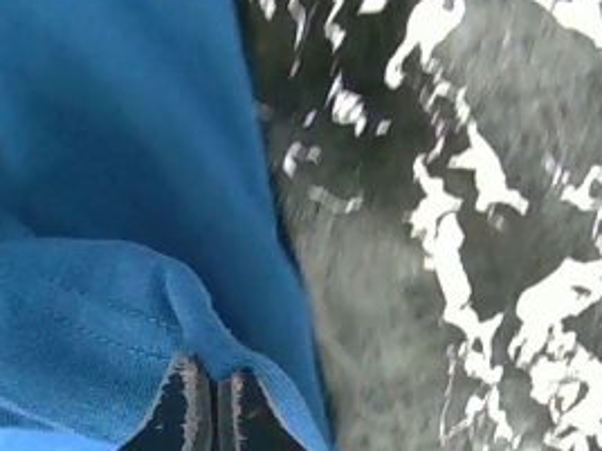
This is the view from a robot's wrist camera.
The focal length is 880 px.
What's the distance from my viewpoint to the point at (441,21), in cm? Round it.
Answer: about 21 centimetres
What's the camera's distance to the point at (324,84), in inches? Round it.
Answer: about 8 inches
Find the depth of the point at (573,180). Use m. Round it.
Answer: about 0.22 metres
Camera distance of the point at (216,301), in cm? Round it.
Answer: about 22 centimetres
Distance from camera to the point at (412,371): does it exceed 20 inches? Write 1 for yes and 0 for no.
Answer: 0
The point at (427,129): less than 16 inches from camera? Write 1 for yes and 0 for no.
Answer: 1
